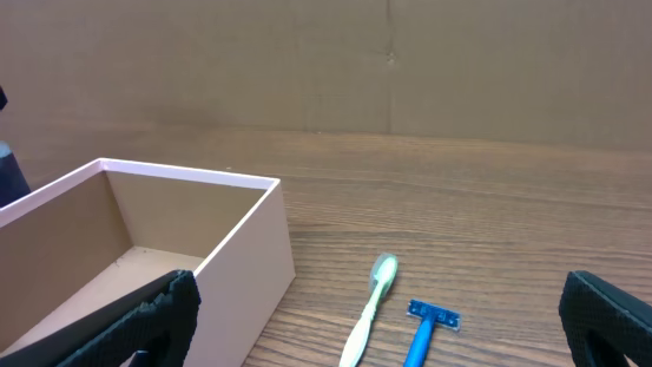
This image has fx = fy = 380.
### Suppose the gripper grabbed at its current spot and missed the blue razor seen at 433,314; from the camera's view, was the miss to the right or left of the blue razor seen at 433,314? Answer in JSON.
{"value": "left"}

### For the blue razor seen at 433,314 to be deleted by the crop, which half of the frame should be trimmed off, right or left? Answer in JSON.
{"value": "right"}

